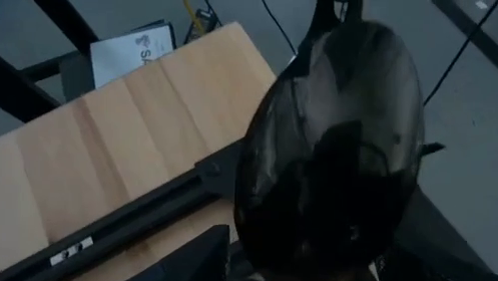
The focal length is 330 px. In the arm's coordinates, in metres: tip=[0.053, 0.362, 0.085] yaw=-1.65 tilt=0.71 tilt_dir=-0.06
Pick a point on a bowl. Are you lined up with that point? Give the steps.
Bowl: pixel (335, 130)
Where the gripper would land, going straight down: (306, 240)
Offset right in the picture: about 0.005 m
Offset up in the picture: about 0.016 m
Picture right, in the arm's axes = (cos(yaw), sin(yaw)) = (cos(-1.65), sin(-1.65)) = (-0.079, -0.997)
Picture up, in the arm's axes = (-sin(yaw), cos(yaw)) = (0.997, -0.079)
Move = offset right * picture right + offset up * picture up = 0.005 * (-0.079, -0.997) + 0.016 * (0.997, -0.079) = (0.016, -0.006) m
Target = tip + move = (0.053, 0.362) + (0.016, -0.006) = (0.069, 0.356) m
Distance to move = sqrt(0.016^2 + (-0.006)^2) = 0.017 m
Lined up (within 0.02 m)? 0.017 < 0.02, so yes
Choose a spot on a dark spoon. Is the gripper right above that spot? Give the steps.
Dark spoon: pixel (330, 151)
Where the gripper would land, going straight down: (306, 240)
Offset right in the picture: about 0.004 m
Offset up in the picture: about 0.013 m
Picture right, in the arm's axes = (cos(yaw), sin(yaw)) = (cos(-1.65), sin(-1.65)) = (-0.079, -0.997)
Picture up, in the arm's axes = (-sin(yaw), cos(yaw)) = (0.997, -0.079)
Move = offset right * picture right + offset up * picture up = 0.004 * (-0.079, -0.997) + 0.013 * (0.997, -0.079) = (0.013, -0.005) m
Target = tip + move = (0.053, 0.362) + (0.013, -0.005) = (0.066, 0.357) m
Distance to move = sqrt(0.013^2 + (-0.005)^2) = 0.014 m
Lined up (within 0.02 m)? 0.014 < 0.02, so yes
